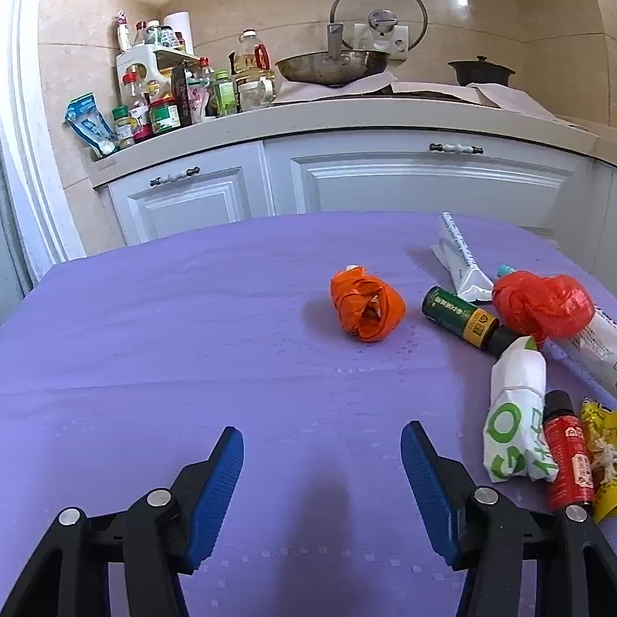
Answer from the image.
How wide should I open the fingers to get around the orange wad? -> ~54 millimetres
Can you tell how far the orange wad is from the camera? -> ~204 millimetres
